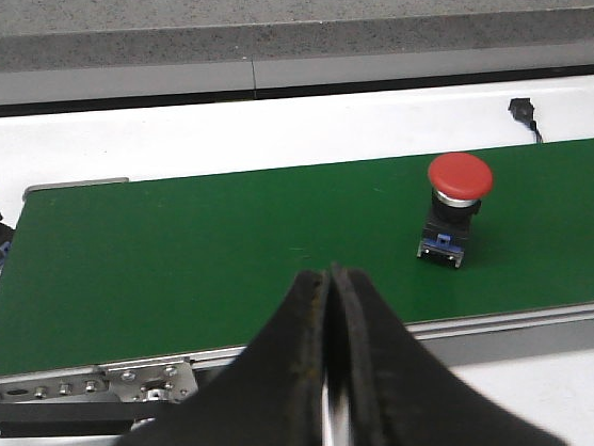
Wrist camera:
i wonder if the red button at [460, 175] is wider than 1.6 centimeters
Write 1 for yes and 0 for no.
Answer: 1
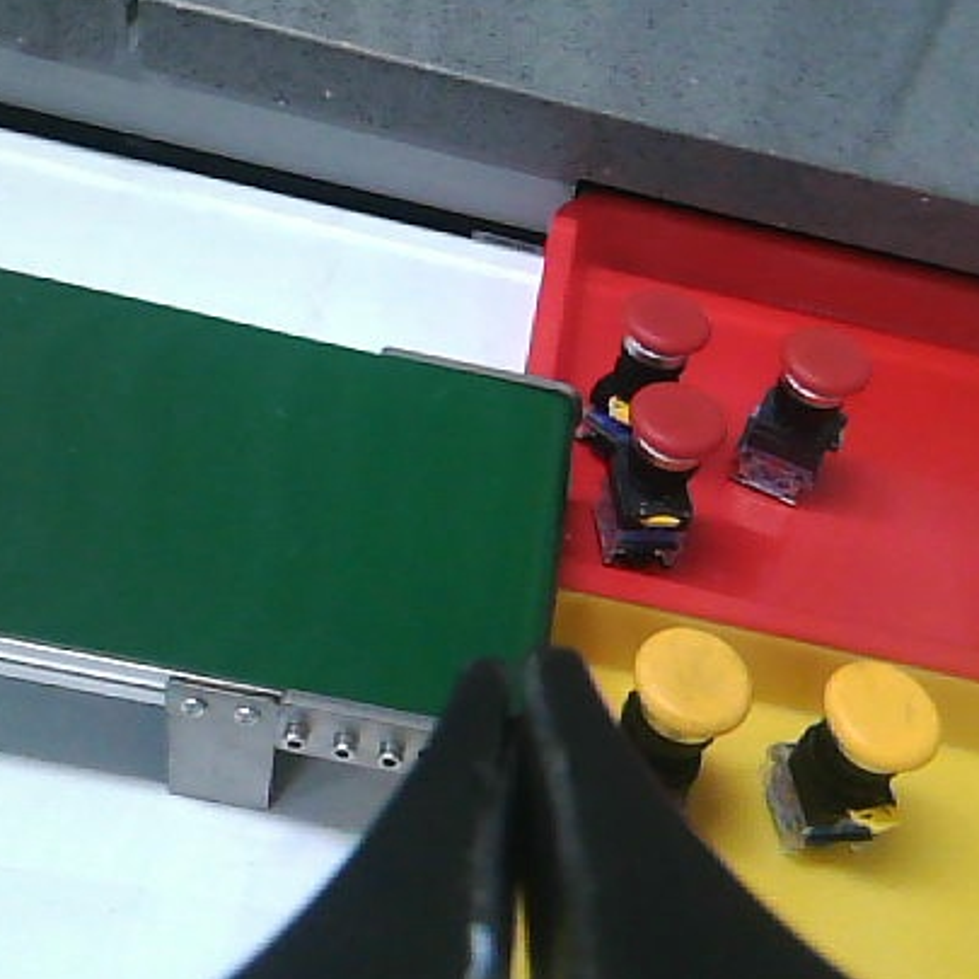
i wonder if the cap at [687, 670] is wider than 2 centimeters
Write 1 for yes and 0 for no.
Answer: 1
